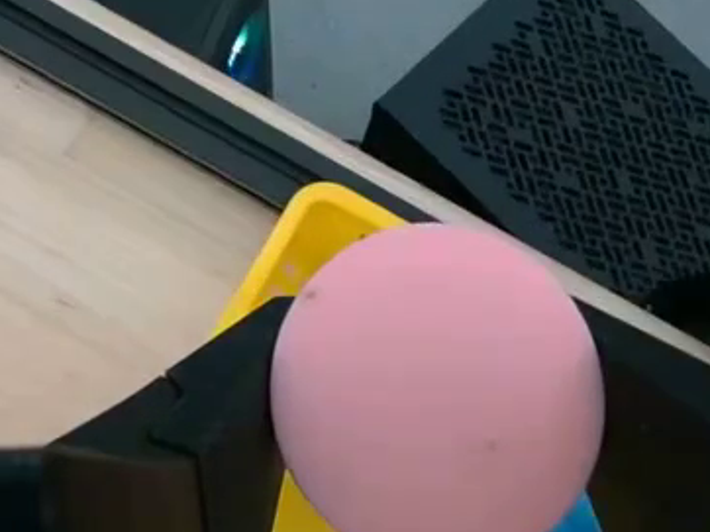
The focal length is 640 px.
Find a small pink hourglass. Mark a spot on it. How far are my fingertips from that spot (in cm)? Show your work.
Where the fingertips would meet: pixel (421, 327), depth ≈ 10.9 cm
Small pink hourglass: pixel (436, 372), depth ≈ 8.1 cm
Forward = object depth - fingertip depth = 8.1 - 10.9 = -2.8 cm
Right of the fingertips ≈ -0.1 cm
Down from the fingertips ≈ 0.1 cm
Straight-line distance = √(forward² + right² + down²) = √((-2.8)² + (-0.1)² + 0.1²) = 2.8 cm
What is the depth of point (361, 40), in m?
1.130
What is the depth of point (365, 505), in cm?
7.9
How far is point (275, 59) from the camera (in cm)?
110.3
